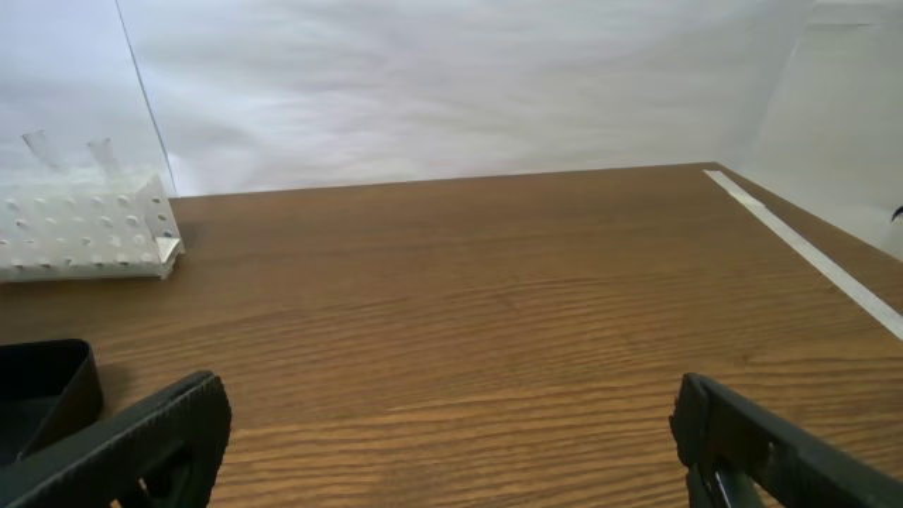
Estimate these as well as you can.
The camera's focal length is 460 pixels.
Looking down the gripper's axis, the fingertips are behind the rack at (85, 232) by 0.259 m.
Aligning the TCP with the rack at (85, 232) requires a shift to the left.
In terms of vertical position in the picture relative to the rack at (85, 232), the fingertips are further down.
